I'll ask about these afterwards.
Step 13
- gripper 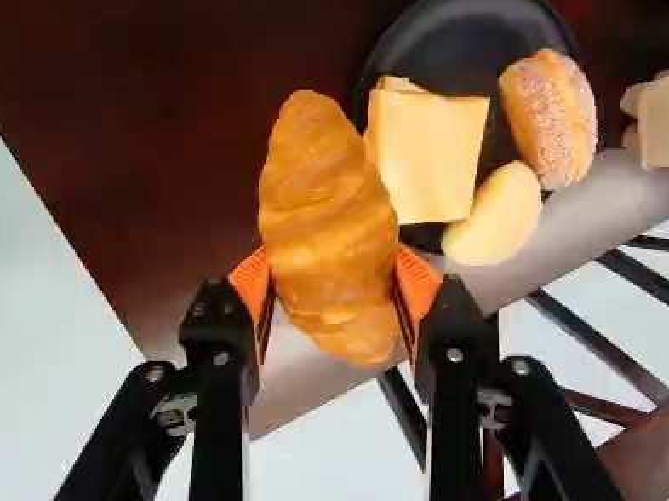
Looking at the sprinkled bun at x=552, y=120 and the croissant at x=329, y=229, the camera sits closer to the croissant.
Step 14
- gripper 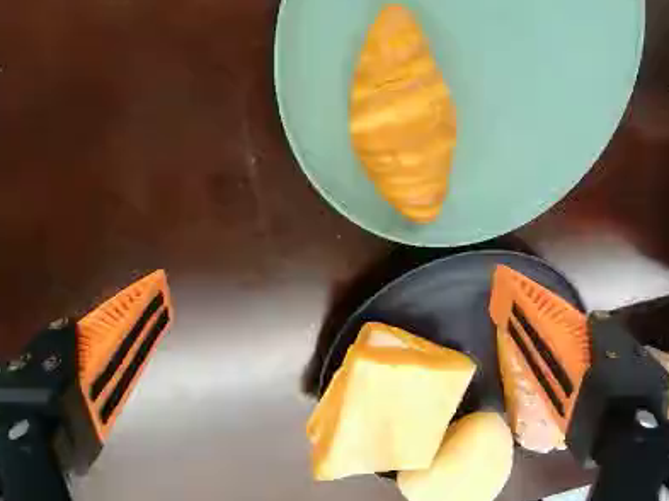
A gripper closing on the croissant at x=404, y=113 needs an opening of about 0.07 meters.
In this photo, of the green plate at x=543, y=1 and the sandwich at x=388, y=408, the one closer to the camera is the green plate.
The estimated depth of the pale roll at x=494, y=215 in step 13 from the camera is 0.37 meters.
